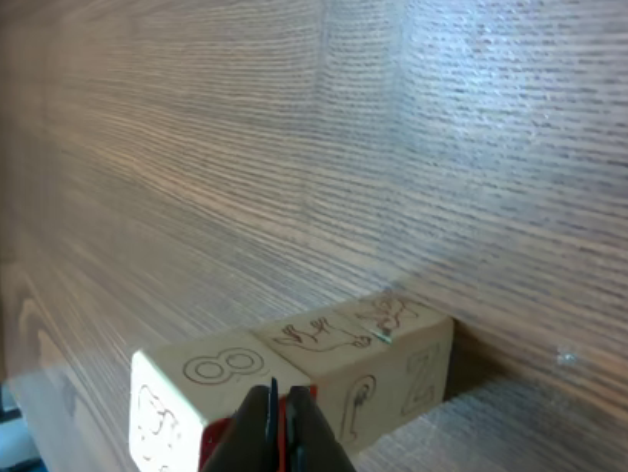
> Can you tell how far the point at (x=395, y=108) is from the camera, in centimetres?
roughly 16.3 centimetres
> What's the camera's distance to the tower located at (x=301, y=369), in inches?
roughly 4.5 inches
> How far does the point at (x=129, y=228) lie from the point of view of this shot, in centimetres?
roughly 32.4 centimetres
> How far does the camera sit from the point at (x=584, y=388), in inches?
roughly 5.1 inches
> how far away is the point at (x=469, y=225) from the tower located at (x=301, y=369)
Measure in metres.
roughly 0.068 metres
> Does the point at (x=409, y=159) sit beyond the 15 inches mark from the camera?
no
